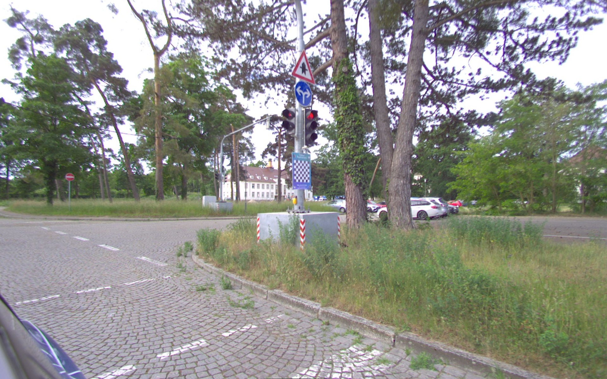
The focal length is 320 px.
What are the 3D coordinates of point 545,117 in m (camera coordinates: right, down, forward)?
(20.98, -5.86, 26.87)

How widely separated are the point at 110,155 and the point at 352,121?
198 ft

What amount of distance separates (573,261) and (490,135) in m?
21.6

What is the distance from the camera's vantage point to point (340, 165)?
10.1 metres

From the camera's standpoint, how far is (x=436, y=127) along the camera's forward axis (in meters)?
14.7

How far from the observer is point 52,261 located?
7.52 metres

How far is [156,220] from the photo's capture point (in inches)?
901

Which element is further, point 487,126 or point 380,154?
point 487,126

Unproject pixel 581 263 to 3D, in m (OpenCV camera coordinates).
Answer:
(5.18, 1.33, 5.77)

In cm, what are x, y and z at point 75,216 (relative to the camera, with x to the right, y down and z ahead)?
(-1738, 215, 2450)

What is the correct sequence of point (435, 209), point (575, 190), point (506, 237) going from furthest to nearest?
point (575, 190) > point (435, 209) > point (506, 237)

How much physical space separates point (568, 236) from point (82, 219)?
28.0 m

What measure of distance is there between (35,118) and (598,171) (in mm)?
44306

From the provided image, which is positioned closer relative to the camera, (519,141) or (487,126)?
(487,126)

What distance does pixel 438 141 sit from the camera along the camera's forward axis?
1529cm

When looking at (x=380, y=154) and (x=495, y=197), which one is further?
(x=495, y=197)

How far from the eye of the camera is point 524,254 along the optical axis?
20.6ft

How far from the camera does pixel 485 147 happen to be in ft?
82.8

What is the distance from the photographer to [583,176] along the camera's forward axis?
2249 centimetres

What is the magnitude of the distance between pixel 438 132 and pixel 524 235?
8.01 m

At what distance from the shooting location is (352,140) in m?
9.93

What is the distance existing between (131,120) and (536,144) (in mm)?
37619

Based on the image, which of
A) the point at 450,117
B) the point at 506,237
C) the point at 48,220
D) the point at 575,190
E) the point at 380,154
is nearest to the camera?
the point at 506,237
